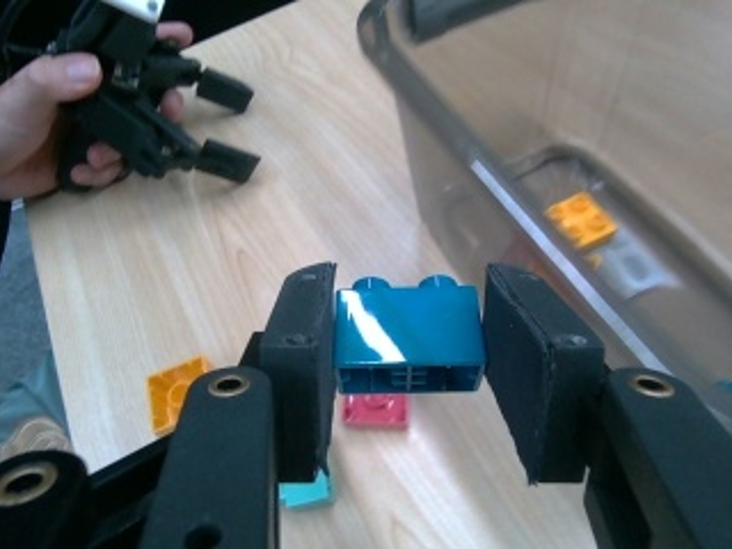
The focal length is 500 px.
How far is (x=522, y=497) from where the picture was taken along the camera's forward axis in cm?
21.9

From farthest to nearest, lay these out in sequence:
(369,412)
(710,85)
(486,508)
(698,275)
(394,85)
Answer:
(710,85)
(698,275)
(369,412)
(486,508)
(394,85)

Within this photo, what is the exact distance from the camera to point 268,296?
30.0 cm

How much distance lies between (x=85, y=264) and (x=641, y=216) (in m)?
0.36

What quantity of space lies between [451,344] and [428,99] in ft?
0.37

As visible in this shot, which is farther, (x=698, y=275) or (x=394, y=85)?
(x=698, y=275)

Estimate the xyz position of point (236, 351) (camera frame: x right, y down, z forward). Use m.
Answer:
(-0.073, 0.043, 0.282)

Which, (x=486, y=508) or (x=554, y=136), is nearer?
(x=486, y=508)

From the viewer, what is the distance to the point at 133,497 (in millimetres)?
64

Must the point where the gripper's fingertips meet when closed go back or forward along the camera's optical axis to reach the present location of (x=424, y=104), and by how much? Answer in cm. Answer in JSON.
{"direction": "forward", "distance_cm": 6.7}

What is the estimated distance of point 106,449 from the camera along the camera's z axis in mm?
260

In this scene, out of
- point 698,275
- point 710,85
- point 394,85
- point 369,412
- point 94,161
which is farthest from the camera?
point 94,161

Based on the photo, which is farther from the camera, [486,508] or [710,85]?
[710,85]

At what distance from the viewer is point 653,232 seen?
285 millimetres

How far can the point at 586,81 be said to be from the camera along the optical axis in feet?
0.97

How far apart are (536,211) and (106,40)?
266 millimetres

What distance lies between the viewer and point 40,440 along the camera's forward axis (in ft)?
1.13

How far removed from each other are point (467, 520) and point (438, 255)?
14.5 centimetres

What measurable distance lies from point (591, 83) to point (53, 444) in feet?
1.38

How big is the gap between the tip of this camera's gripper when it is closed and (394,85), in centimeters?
11.3

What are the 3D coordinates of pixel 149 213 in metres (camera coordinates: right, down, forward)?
(-0.154, -0.043, 0.354)

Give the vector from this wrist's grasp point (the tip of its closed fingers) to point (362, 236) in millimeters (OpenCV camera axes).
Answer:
(-12, -30, 202)

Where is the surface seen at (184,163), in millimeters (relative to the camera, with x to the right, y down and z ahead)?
(-115, -70, 314)

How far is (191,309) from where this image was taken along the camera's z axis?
30.3cm

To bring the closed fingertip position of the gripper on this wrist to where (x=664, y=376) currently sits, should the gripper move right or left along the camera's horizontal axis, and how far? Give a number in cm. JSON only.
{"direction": "right", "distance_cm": 3.3}

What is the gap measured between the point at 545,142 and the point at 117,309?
297mm

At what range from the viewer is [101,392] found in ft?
0.92
